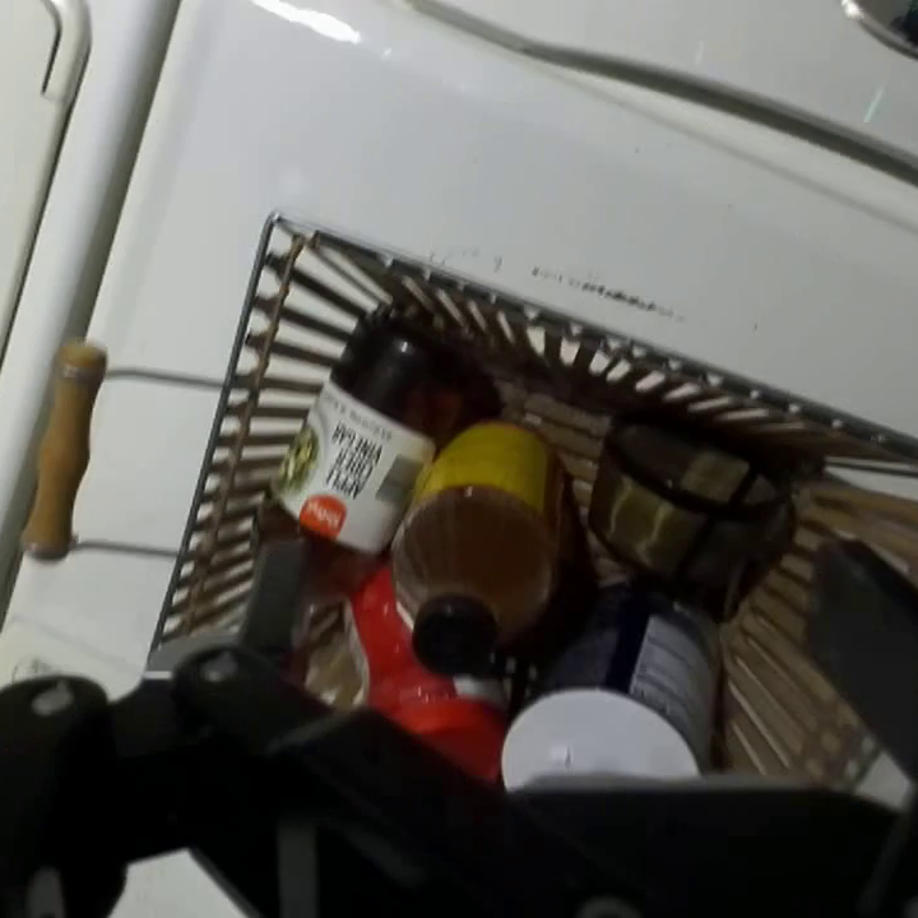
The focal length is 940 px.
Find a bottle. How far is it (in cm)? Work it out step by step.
Position in the image: (480, 533)
Edge pixels: (394, 546), (559, 550)
Size in the image = √((559 − 394)² + (550 − 546)²) = 165 px
Actual size ≈ 6.6 cm
Depth = focal length × actual size / size in the image = 940 × 6.6 / 165 = 37.6 cm
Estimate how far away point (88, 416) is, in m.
0.556
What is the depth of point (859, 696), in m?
0.145
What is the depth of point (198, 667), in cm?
11.6
